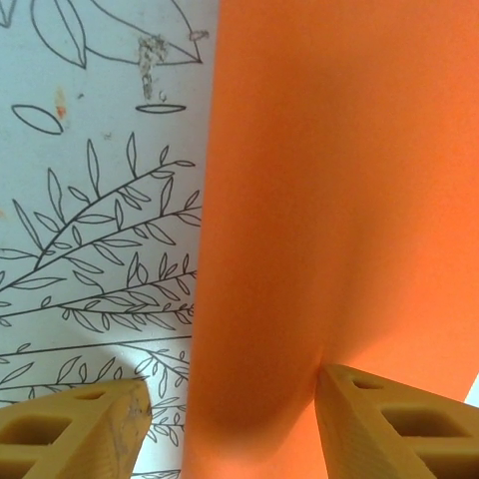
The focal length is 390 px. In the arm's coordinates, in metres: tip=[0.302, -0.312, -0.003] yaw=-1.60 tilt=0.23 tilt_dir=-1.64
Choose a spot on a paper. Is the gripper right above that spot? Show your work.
Paper: pixel (56, 125)
Where the gripper would land: (225, 386)
Offset right in the image ~ -0.027 m
Offset up in the image ~ 0.062 m
Image right, in the arm's axes = (cos(yaw), sin(yaw)) = (cos(-1.60), sin(-1.60)) = (-0.029, -1.000)
Image up, in the arm's axes = (-sin(yaw), cos(yaw)) = (1.000, -0.029)
Move = offset right * image right + offset up * image up = -0.027 * (-0.029, -1.000) + 0.062 * (1.000, -0.029) = (0.063, 0.025) m
Goal = tip + move = (0.302, -0.312) + (0.063, 0.025) = (0.365, -0.287) m
Length of the move = sqrt(0.063**2 + 0.025**2) = 0.068 m
Lined up (within 0.02 m)? 0.068 >= 0.02, so no
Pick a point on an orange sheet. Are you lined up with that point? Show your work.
Orange sheet: pixel (371, 234)
Where the gripper would land: (225, 386)
Offset right in the image ~ 0.032 m
Offset up in the image ~ 0.037 m
Image right, in the arm's axes = (cos(yaw), sin(yaw)) = (cos(-1.60), sin(-1.60)) = (-0.029, -1.000)
Image up, in the arm's axes = (-sin(yaw), cos(yaw)) = (1.000, -0.029)
Move = offset right * image right + offset up * image up = 0.032 * (-0.029, -1.000) + 0.037 * (1.000, -0.029) = (0.036, -0.033) m
Goal = tip + move = (0.302, -0.312) + (0.036, -0.033) = (0.338, -0.345) m
Length of the move = sqrt(0.036**2 + (-0.033)**2) = 0.049 m
Lined up (within 0.02 m)? 0.049 >= 0.02, so no
